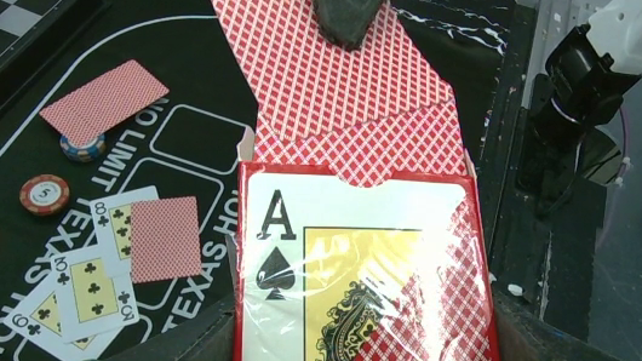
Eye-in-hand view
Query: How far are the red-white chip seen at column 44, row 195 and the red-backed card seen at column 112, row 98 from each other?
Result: 13.0 centimetres
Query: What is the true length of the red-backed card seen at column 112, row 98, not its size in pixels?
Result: 11.3 centimetres
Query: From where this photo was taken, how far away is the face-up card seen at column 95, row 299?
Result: 42.8 centimetres
